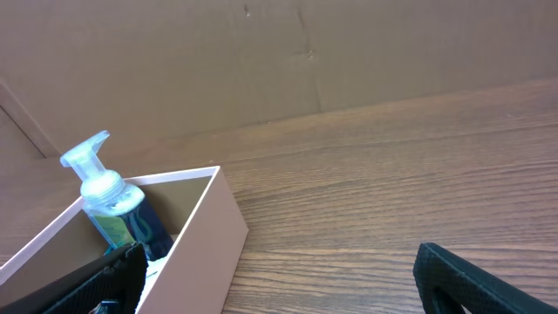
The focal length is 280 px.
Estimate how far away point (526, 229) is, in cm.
27.1
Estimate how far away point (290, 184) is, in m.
0.435
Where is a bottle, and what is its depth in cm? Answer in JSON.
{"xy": [117, 206], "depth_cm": 30.7}
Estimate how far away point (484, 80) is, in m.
0.537
